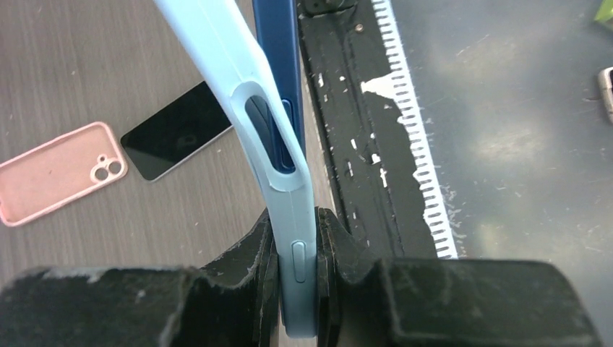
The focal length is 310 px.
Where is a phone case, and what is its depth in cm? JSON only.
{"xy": [77, 163], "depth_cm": 38.2}
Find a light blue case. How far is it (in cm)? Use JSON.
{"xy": [207, 23], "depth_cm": 6.6}
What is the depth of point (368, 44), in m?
0.420
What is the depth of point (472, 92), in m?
0.421
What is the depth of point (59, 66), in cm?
39.6
